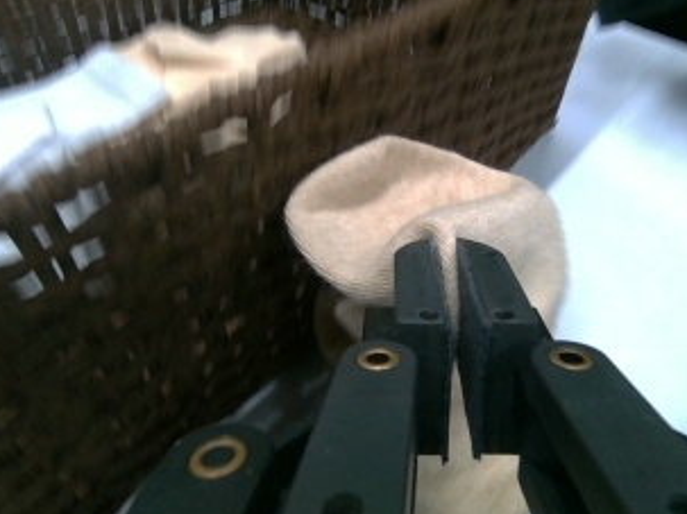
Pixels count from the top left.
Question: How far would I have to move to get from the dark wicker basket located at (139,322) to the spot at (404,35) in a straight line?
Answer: 10.3 cm

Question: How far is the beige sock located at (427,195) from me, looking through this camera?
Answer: 14.0 cm

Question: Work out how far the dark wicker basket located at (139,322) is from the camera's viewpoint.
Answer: 12.3 cm

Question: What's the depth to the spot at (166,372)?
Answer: 14.2 cm

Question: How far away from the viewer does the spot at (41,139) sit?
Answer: 26.0 cm

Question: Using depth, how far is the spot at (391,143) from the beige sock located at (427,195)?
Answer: 1.8 cm

